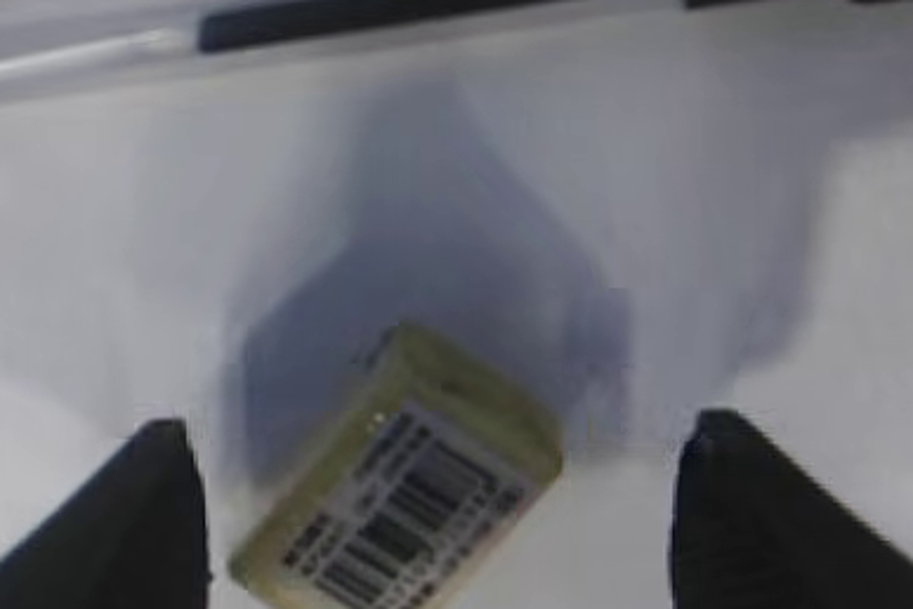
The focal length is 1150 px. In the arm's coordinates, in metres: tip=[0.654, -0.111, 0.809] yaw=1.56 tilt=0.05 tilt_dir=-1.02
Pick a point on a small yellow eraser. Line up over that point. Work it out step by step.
Small yellow eraser: pixel (397, 527)
Going straight down, the gripper lands at: (430, 447)
Error right in the picture: about -0.003 m
Error up in the picture: about -0.007 m
Picture right, in the arm's axes = (cos(yaw), sin(yaw)) = (cos(1.56), sin(1.56)) = (0.011, 1.000)
Picture up, in the arm's axes = (-sin(yaw), cos(yaw)) = (-1.000, 0.011)
Move = error right * picture right + error up * picture up = -0.003 * (0.011, 1.000) + (-0.007) * (-1.000, 0.011) = (0.007, -0.003) m
New position = tip + move = (0.654, -0.111) + (0.007, -0.003) = (0.661, -0.114) m
Distance to move = sqrt(0.007^2 + (-0.003)^2) = 0.008 m
Already lined up (within 0.02 m)? 0.008 < 0.02, so yes
